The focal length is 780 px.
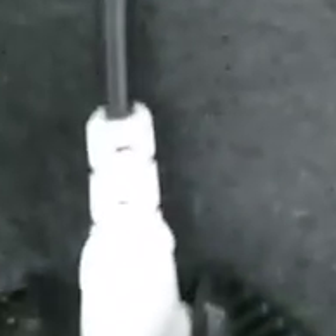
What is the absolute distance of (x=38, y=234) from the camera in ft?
0.380

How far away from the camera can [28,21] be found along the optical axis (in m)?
0.098

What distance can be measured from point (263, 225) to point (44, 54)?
1.56 inches

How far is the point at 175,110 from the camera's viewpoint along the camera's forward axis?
0.342 ft

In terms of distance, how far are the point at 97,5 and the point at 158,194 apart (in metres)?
0.028

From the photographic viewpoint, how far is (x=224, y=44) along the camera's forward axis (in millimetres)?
99

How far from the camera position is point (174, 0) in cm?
9.6

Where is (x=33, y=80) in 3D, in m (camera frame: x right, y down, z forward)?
(-0.018, -0.011, 0.103)

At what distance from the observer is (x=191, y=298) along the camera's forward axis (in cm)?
11.9

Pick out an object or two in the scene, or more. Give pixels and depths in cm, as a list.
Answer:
- white two-prong plug (130, 312): 10.8 cm

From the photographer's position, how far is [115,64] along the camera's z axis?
9.9 centimetres

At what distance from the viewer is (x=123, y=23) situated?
97 mm

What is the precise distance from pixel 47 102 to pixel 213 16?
0.025 m

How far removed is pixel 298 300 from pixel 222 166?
27 millimetres

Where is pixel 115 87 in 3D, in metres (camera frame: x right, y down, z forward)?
(-0.007, -0.010, 0.100)
